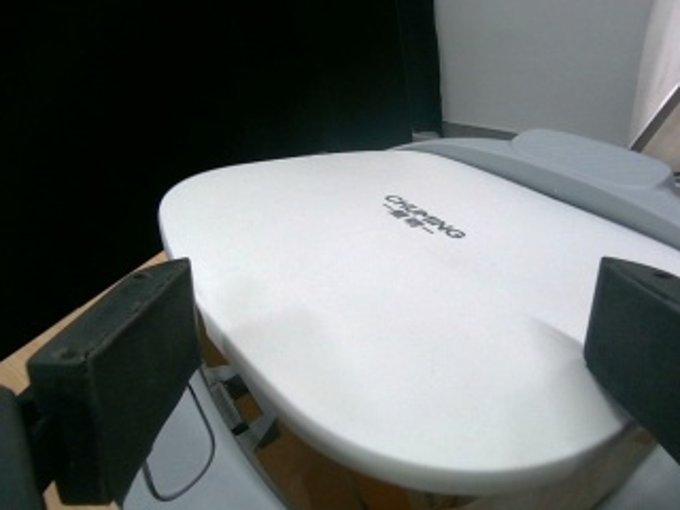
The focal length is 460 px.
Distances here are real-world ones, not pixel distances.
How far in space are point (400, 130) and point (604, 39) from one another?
2.303ft

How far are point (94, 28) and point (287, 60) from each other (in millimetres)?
512

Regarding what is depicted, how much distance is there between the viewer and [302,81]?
1330 mm

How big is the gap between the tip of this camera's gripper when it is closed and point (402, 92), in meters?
1.431

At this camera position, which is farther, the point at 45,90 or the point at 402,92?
the point at 402,92

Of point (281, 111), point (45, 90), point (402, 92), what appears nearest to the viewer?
point (45, 90)

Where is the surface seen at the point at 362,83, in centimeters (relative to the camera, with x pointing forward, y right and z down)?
(144.9, 7.1, -53.8)

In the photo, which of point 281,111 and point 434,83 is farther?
point 434,83

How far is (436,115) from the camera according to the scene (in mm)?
1922

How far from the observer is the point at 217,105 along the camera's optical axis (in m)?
1.137

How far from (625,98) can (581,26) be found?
10.96 inches

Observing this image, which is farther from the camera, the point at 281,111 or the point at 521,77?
the point at 521,77

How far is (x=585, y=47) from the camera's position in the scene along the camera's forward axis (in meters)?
1.484

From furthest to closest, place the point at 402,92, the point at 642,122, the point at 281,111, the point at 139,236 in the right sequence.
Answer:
the point at 642,122, the point at 402,92, the point at 281,111, the point at 139,236

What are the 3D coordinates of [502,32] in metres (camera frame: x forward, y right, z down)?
(1.623, 0.579, -0.791)

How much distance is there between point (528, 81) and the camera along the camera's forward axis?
1.662 m

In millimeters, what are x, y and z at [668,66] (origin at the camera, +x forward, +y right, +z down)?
(1630, 1187, -680)

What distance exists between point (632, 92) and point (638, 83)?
0.030 meters

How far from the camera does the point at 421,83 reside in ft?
5.892

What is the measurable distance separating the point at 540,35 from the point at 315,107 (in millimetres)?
828

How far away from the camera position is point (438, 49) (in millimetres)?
1808

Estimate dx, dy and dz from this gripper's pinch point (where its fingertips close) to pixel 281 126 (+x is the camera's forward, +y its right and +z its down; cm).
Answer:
(119.8, -17.6, -37.0)

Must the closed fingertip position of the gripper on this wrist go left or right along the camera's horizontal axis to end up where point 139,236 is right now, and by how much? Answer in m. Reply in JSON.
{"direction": "left", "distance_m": 0.475}

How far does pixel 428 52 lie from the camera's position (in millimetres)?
1757

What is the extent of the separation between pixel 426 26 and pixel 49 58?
51.25 inches

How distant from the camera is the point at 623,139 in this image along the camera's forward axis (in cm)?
156.1
